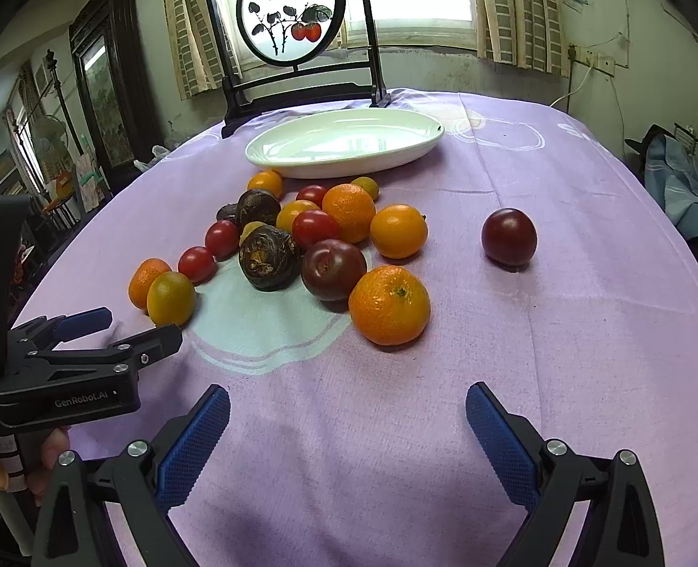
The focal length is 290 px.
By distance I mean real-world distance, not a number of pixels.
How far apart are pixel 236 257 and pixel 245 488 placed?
0.18m

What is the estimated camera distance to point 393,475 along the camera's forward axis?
0.11m

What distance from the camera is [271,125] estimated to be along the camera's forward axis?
20.57 inches

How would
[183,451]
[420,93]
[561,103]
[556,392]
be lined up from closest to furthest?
[183,451] < [556,392] < [420,93] < [561,103]

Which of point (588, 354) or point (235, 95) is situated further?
point (235, 95)

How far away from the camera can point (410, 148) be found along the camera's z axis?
10.39 inches

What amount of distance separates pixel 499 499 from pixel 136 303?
0.877 ft

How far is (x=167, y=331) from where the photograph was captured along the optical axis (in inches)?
5.83

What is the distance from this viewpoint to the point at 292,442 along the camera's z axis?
125 mm

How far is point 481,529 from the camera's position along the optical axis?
0.08 metres

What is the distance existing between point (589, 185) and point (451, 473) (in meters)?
0.35

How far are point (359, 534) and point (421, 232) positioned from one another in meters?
0.18

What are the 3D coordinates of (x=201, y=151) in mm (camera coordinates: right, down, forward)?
(-292, -268, 495)

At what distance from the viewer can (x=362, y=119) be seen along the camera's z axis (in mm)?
423

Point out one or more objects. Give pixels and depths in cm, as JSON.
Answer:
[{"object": "white plate", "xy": [343, 143], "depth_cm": 37.5}, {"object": "dark plum", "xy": [334, 270], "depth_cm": 16.3}]

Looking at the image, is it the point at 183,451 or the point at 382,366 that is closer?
the point at 183,451

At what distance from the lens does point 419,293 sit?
0.485ft

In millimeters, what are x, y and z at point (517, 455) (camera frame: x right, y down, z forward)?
(49, 49, 64)
